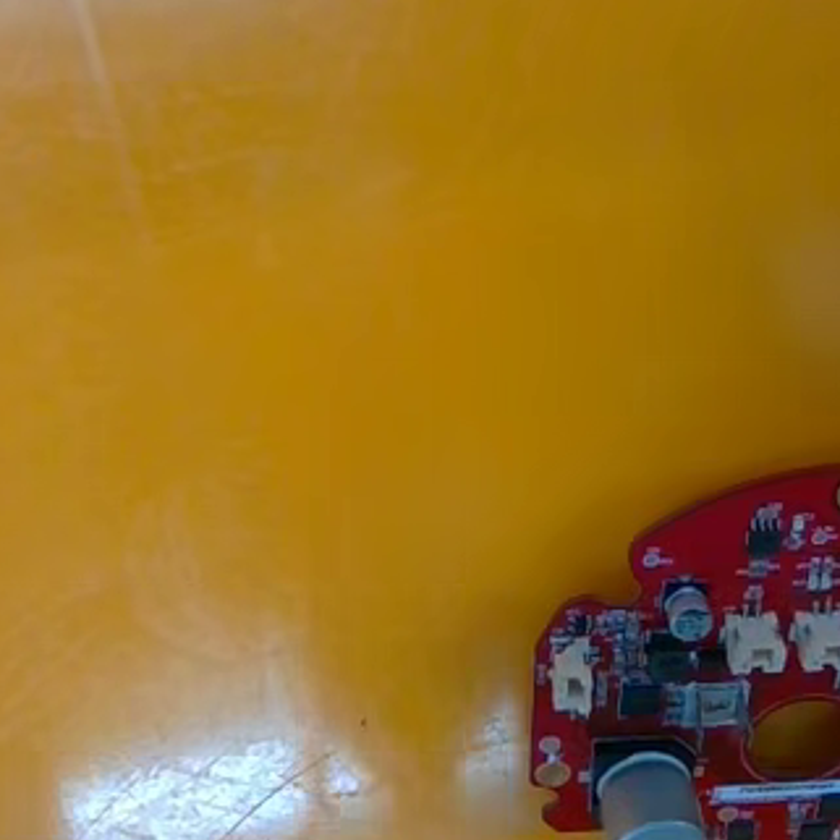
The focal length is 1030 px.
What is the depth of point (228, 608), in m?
0.16
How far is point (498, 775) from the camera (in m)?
0.18
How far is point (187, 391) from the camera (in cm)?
15.0
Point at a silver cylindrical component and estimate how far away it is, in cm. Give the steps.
Position in the image: (650, 820)
Edge pixels: (606, 828), (699, 811)
Apparent size = sqrt((699 - 606)^2 + (828 - 811)^2) = 95 px
Physical size ≈ 1.5 cm
Distance from the camera = focal length * physical size / apparent size = 1030 * 1.5 / 95 = 16.3 cm
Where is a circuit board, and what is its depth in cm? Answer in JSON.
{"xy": [794, 658], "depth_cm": 16.2}
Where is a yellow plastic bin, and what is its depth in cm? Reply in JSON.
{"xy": [375, 134], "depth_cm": 14.1}
